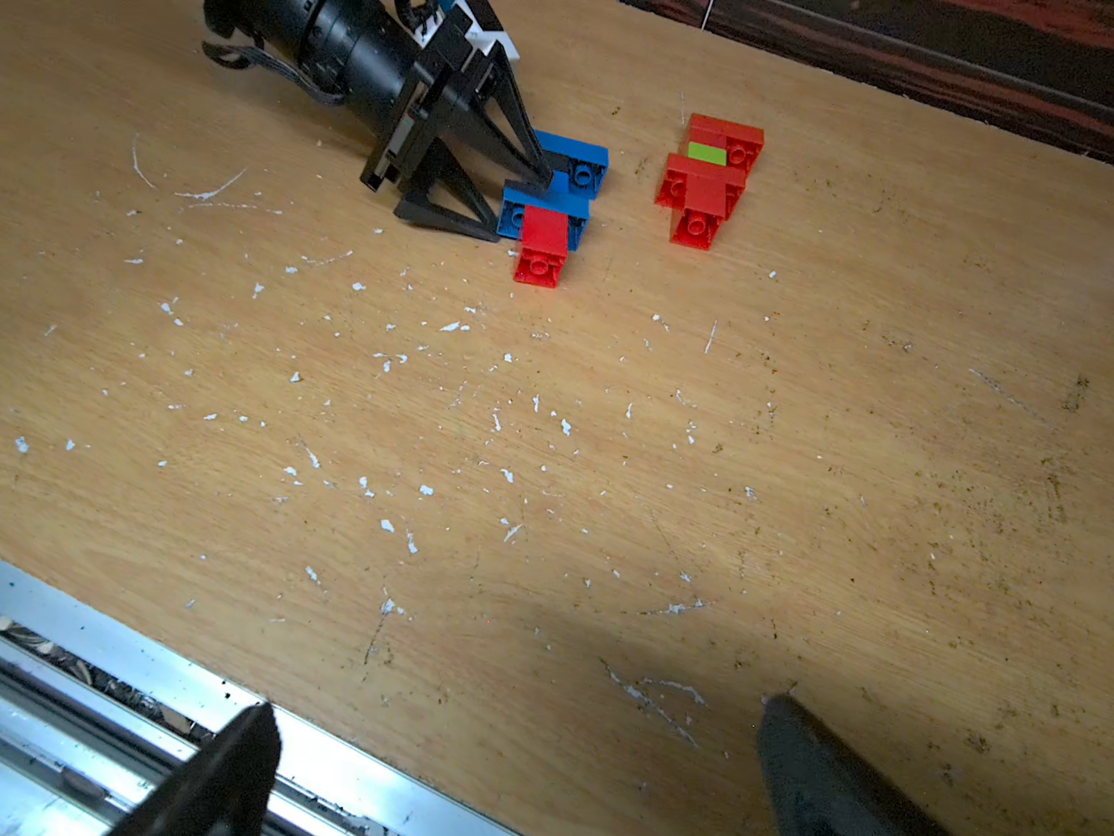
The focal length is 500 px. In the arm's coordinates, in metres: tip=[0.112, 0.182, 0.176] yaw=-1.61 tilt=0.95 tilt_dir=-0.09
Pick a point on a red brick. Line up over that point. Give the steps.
Red brick: at (542, 242)
Spot straight below the gripper: (480, 728)
Gap right in the picture ~ 0.031 m
Gap up in the picture ~ 0.277 m
Picture right, in the arm's axes = (cos(yaw), sin(yaw)) = (cos(-1.61), sin(-1.61)) = (-0.039, -0.999)
Picture up, in the arm's axes = (-sin(yaw), cos(yaw)) = (0.999, -0.039)
Move = gap right * picture right + gap up * picture up = 0.031 * (-0.039, -0.999) + 0.277 * (0.999, -0.039) = (0.276, -0.042) m
Goal = tip + move = (0.112, 0.182) + (0.276, -0.042) = (0.388, 0.140) m
Length of the move = sqrt(0.276**2 + (-0.042)**2) = 0.279 m
Already lined up (within 0.02 m)? 0.279 >= 0.02, so no
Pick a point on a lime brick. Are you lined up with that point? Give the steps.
Lime brick: at (706, 152)
Spot straight below the gripper: (480, 728)
Gap right in the picture ~ 0.165 m
Gap up in the picture ~ 0.381 m
Picture right, in the arm's axes = (cos(yaw), sin(yaw)) = (cos(-1.61), sin(-1.61)) = (-0.039, -0.999)
Picture up, in the arm's axes = (-sin(yaw), cos(yaw)) = (0.999, -0.039)
Move = gap right * picture right + gap up * picture up = 0.165 * (-0.039, -0.999) + 0.381 * (0.999, -0.039) = (0.374, -0.180) m
Goal = tip + move = (0.112, 0.182) + (0.374, -0.180) = (0.486, 0.002) m
Length of the move = sqrt(0.374**2 + (-0.180)**2) = 0.415 m
Lined up (within 0.02 m)? 0.415 >= 0.02, so no
